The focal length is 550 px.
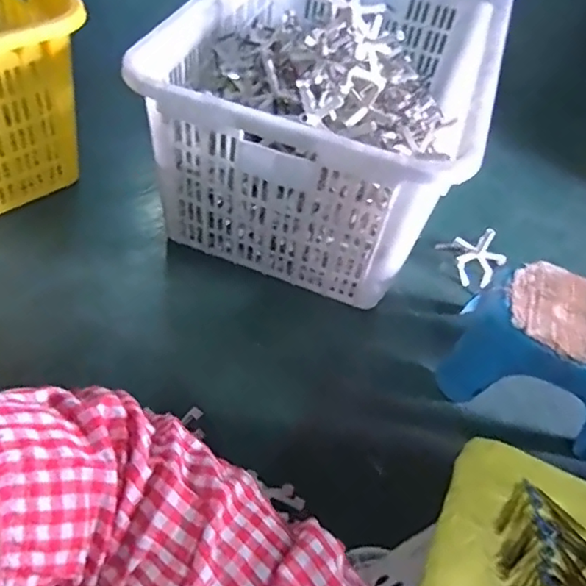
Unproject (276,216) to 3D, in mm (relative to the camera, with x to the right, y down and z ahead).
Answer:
(-30, -139, 995)

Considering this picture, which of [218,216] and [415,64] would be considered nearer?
[218,216]

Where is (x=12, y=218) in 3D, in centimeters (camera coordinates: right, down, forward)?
(-58.5, -15.5, 112.0)

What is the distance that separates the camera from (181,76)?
1010 mm

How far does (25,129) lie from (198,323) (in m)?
0.495

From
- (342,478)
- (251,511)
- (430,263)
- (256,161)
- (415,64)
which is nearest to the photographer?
(251,511)

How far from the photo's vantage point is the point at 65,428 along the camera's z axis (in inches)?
10.77

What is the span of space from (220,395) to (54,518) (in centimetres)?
84.5

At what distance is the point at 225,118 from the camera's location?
823mm

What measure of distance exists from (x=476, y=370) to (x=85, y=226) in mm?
810

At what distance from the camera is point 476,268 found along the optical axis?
118.2 cm

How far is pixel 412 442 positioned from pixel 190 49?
2.728 ft

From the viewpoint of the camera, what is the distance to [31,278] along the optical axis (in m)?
1.048

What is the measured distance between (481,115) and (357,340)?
1.498 feet

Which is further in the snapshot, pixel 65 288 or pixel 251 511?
pixel 65 288

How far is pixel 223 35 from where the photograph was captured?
3.639 ft

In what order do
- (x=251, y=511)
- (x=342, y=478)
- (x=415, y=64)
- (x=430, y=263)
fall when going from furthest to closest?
1. (x=415, y=64)
2. (x=430, y=263)
3. (x=342, y=478)
4. (x=251, y=511)

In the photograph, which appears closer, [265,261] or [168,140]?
[168,140]

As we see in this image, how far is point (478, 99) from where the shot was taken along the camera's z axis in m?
0.937

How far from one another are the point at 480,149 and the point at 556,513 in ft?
1.703

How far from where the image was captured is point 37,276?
104.9cm

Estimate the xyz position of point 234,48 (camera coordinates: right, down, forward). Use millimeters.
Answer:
(-123, -517, 1145)

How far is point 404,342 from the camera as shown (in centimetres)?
106.6
